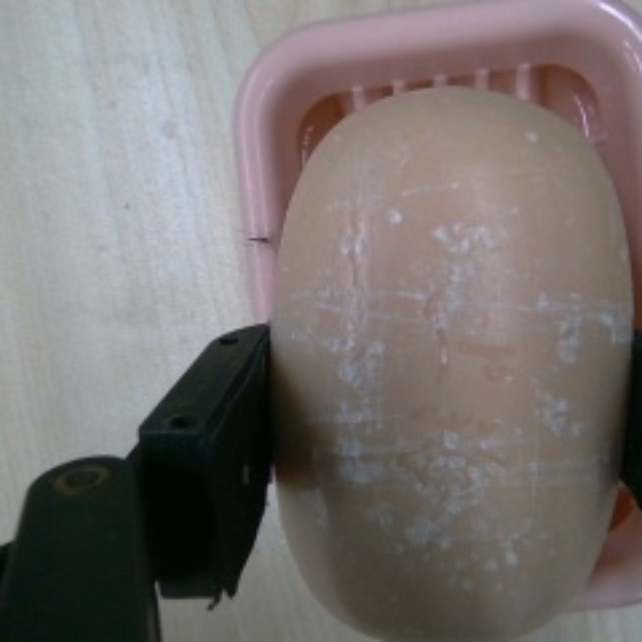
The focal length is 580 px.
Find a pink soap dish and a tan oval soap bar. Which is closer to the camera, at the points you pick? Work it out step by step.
Pink soap dish: at (560, 52), depth ≈ 11.0 cm
Tan oval soap bar: at (453, 287), depth ≈ 7.4 cm
Compare the depths: 7.4 < 11.0
Closer to the camera: tan oval soap bar
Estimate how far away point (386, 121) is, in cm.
8.1
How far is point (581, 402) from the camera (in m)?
0.078
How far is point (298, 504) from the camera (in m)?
0.085
